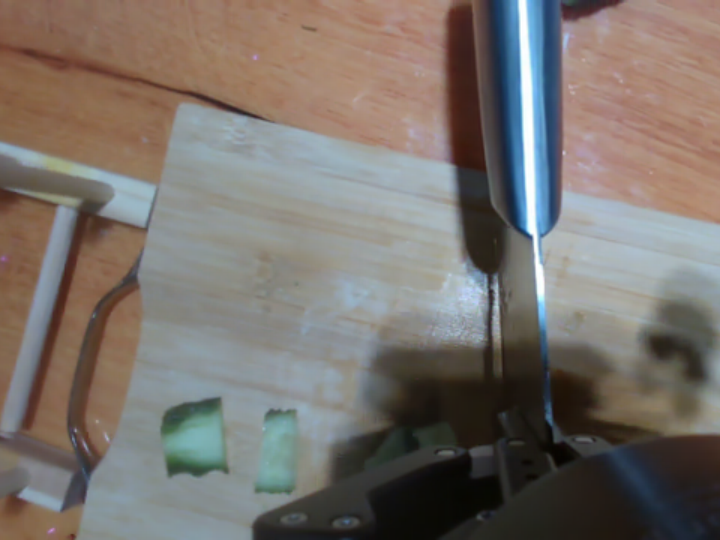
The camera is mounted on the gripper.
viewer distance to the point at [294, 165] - 0.289 m
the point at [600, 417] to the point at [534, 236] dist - 0.132 m
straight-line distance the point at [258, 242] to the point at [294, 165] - 0.036 m
